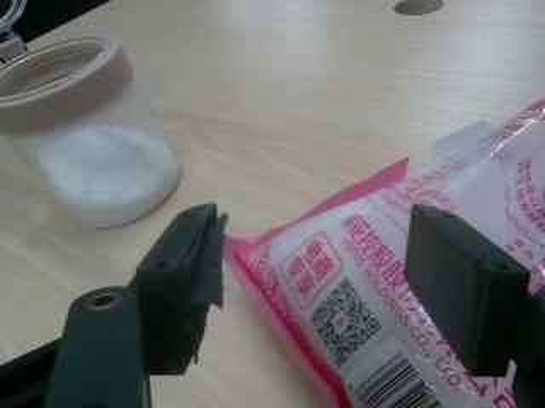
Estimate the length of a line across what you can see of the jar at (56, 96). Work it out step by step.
Real size ~ 7.6 cm
Opposite edges: (9, 140), (116, 41)
Apparent size = sqrt((116 - 9)**2 + (140 - 41)**2) = 146 px
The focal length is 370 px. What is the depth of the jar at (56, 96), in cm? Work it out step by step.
Depth = focal length * real size / apparent size = 370 * 7.6 / 146 = 19.3 cm
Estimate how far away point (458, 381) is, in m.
0.10
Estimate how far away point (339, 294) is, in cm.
12.4
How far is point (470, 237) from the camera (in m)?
0.08
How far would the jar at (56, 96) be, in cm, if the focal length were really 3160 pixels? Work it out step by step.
Depth = focal length * real size / apparent size = 3160 * 7.6 / 146 = 164.5 cm
